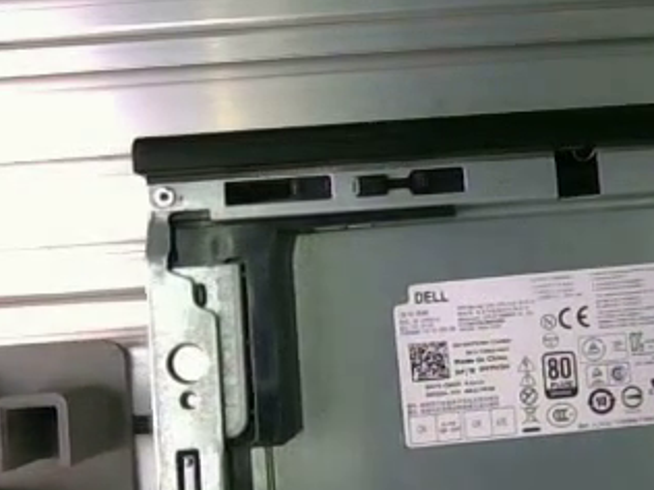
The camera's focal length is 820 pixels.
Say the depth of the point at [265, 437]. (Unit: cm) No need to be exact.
About 21 cm.
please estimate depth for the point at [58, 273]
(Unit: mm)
Close to 394 mm.
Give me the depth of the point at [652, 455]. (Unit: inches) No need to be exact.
Estimated at 8 in.
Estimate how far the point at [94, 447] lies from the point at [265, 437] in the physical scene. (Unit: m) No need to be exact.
approx 0.18 m
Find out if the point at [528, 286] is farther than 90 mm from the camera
Yes
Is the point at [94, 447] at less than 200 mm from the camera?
No
